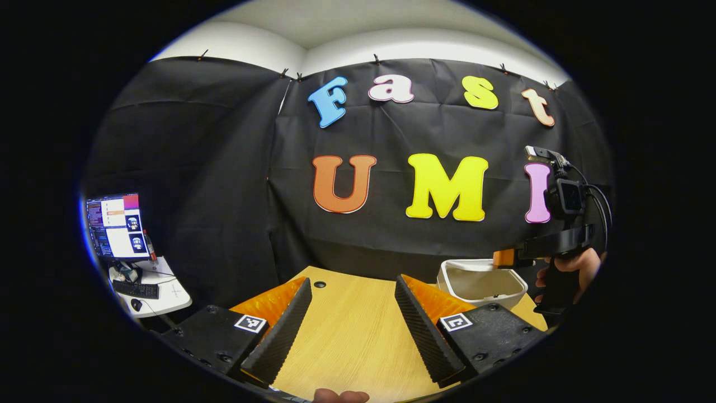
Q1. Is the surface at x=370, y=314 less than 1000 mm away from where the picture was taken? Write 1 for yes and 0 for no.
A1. 1

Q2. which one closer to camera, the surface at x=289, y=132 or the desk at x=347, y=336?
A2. desk at x=347, y=336

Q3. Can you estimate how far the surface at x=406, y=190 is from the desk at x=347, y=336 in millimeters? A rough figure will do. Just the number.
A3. 637

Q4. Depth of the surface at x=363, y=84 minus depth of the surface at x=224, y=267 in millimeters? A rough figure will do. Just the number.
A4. 99

